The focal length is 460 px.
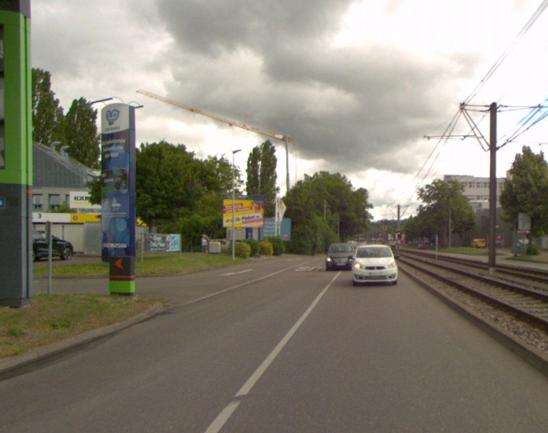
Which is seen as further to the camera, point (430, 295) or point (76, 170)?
point (76, 170)

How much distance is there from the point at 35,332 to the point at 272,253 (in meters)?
38.6

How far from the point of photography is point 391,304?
1193 centimetres

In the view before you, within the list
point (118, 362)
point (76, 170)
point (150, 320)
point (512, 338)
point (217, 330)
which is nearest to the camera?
point (512, 338)

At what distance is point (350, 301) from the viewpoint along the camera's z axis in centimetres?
1269

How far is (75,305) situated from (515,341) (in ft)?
28.7

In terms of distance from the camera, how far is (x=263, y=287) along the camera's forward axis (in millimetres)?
18126

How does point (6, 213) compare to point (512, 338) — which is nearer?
point (512, 338)

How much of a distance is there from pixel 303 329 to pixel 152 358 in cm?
286

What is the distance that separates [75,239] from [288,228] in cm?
2790

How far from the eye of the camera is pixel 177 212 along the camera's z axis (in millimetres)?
34705

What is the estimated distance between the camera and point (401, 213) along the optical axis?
7005cm

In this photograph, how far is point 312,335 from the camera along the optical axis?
835 cm

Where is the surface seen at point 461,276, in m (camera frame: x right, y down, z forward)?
(8.33, 2.64, 19.11)

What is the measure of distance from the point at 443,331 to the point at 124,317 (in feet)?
21.2

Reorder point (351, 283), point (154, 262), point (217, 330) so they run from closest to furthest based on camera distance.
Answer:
point (217, 330) → point (351, 283) → point (154, 262)

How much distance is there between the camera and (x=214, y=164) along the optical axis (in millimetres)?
80167

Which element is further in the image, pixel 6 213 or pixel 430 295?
pixel 430 295

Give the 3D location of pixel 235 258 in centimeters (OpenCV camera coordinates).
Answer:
(-242, 317, 3522)

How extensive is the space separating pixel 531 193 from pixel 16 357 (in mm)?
46417

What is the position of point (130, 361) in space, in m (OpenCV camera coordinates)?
(-2.04, 2.17, 7.34)

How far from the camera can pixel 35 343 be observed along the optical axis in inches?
311

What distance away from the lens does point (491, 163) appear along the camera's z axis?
1846 centimetres
